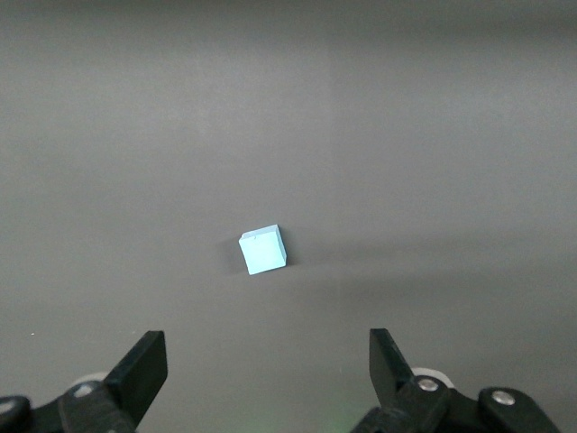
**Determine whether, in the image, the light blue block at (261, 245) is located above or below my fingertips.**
In the image, the light blue block at (261, 245) is above the fingertips.

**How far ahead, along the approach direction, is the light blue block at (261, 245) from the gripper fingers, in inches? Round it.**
Roughly 16 inches ahead of the tips.

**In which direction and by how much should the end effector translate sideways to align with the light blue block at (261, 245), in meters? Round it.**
I'd say 0.04 meters left.

